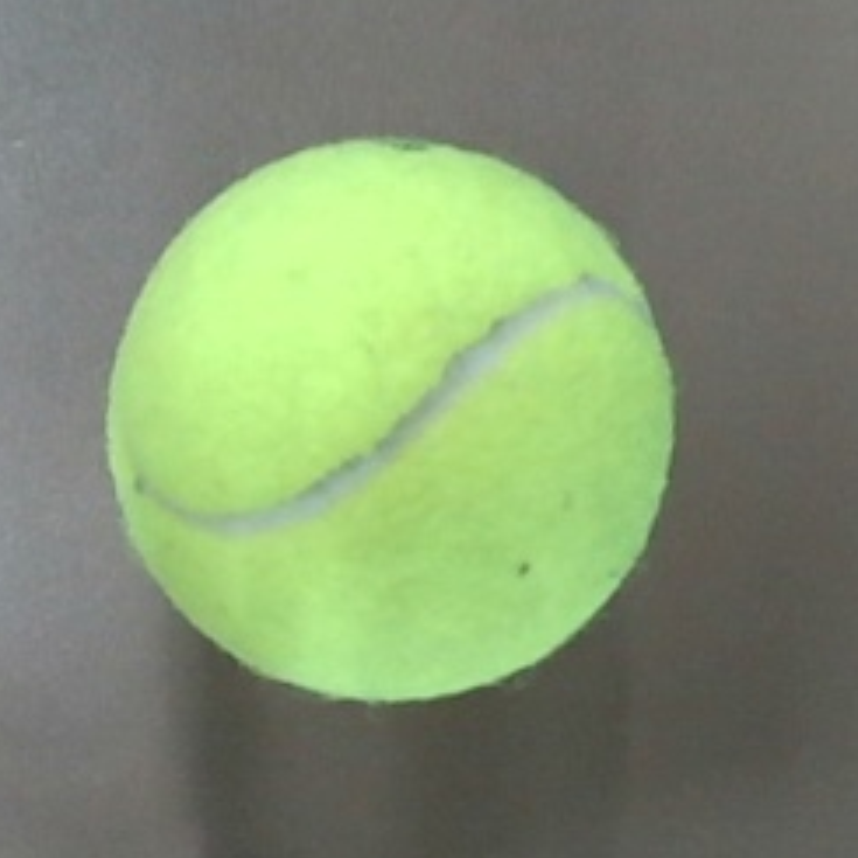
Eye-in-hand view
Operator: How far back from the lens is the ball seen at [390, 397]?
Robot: Approx. 0.134 metres.
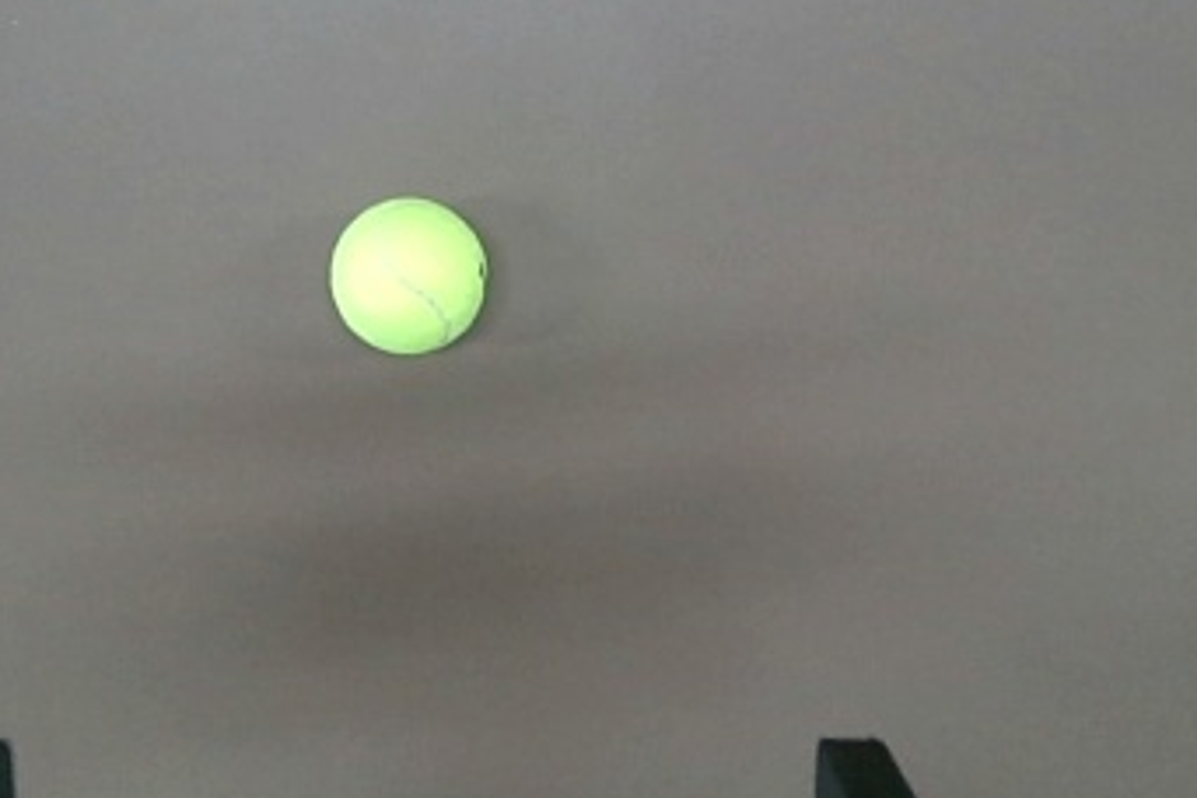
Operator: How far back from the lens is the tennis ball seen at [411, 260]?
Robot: Approx. 0.548 metres.
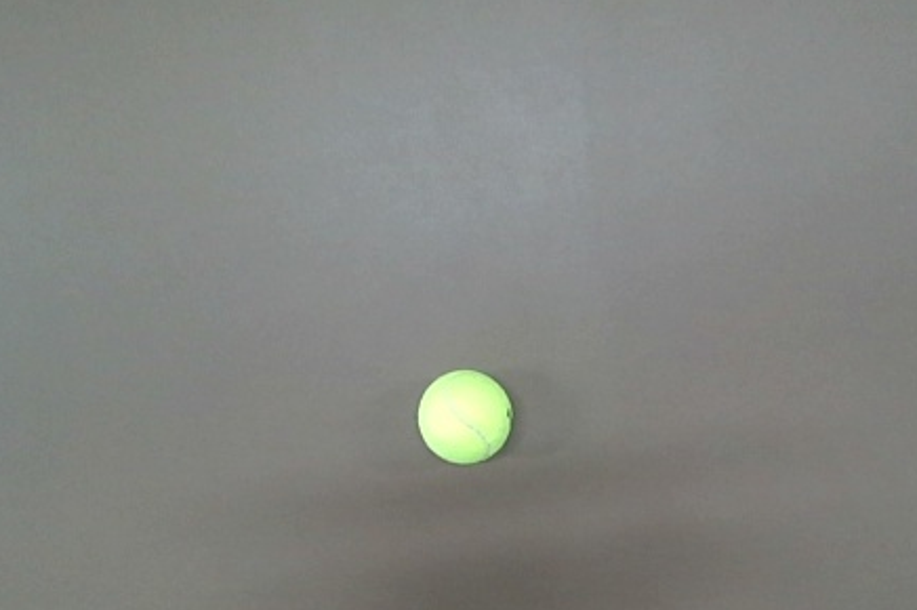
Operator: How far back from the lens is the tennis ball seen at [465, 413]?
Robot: Approx. 0.548 metres.
